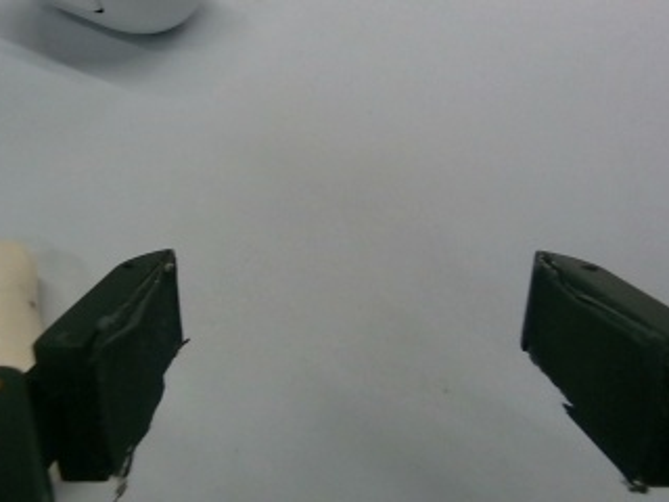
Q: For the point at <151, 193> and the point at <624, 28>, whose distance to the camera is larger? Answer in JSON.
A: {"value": "point at <624, 28>"}
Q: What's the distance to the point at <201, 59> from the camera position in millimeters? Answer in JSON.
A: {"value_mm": 253}
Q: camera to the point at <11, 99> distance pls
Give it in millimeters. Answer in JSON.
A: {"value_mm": 229}
